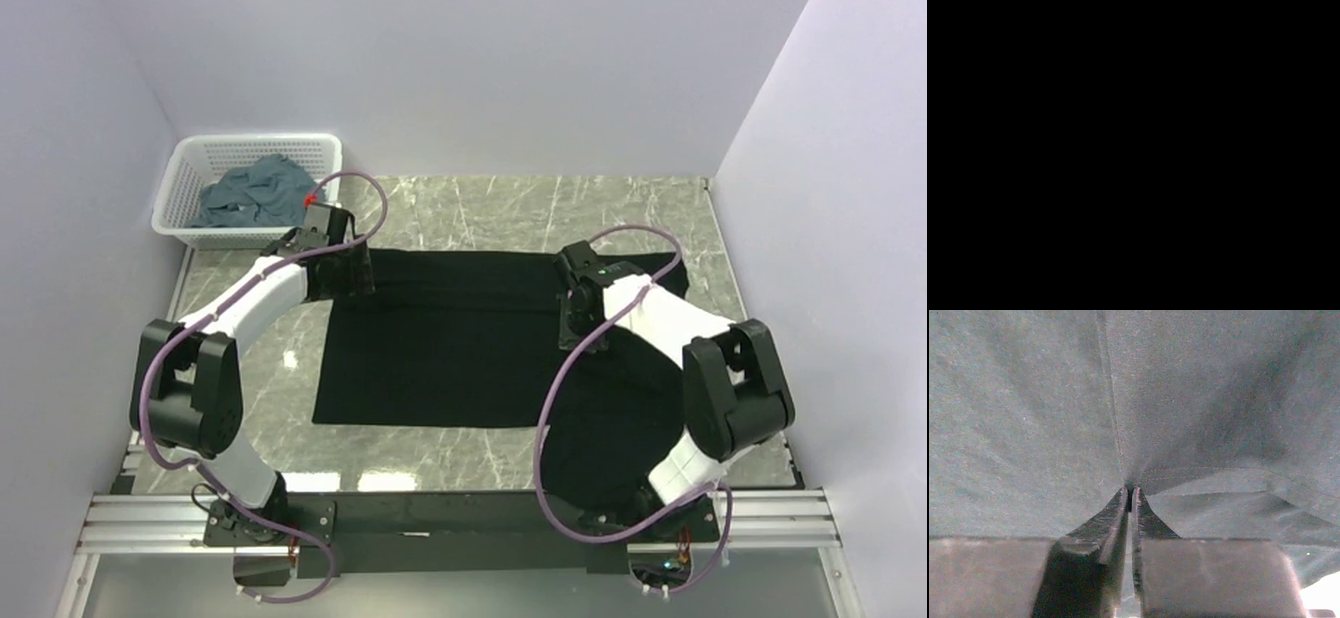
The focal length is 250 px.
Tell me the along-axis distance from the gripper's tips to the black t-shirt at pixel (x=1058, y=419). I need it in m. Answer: Around 0.038 meters
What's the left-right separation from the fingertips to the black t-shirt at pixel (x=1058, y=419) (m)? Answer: 0.045 meters to the left
